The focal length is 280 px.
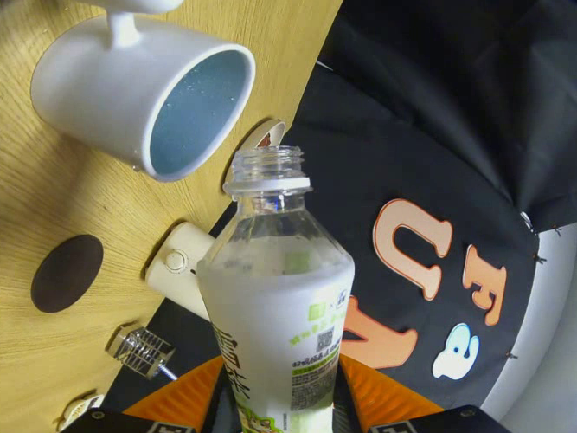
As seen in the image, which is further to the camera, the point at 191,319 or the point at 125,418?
the point at 191,319

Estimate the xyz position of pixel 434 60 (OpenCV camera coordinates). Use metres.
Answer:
(0.448, -0.566, 0.662)

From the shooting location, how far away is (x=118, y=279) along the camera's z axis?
298 millimetres

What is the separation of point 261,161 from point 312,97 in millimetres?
918

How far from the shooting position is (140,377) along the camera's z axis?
1.636 ft

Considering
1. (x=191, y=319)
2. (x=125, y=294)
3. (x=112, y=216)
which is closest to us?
(x=112, y=216)

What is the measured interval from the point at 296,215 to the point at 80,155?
0.15 metres

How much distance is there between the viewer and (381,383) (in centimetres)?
9.6

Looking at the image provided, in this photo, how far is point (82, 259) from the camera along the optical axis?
19.9 cm

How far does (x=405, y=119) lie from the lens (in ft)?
3.03

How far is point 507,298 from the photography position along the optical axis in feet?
2.85

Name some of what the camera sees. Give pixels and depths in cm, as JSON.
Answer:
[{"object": "dark round coaster", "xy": [68, 274], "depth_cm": 18.2}, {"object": "small white cylinder", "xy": [179, 262], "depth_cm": 35.6}, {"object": "white cup", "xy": [138, 93], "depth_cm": 5.8}]

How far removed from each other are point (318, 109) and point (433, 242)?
2.023 feet

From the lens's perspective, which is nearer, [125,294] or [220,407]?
[220,407]

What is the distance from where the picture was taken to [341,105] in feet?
2.97

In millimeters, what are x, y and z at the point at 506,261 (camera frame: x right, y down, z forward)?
(917, 194, 919)

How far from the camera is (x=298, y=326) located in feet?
0.27

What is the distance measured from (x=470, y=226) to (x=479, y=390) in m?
0.76
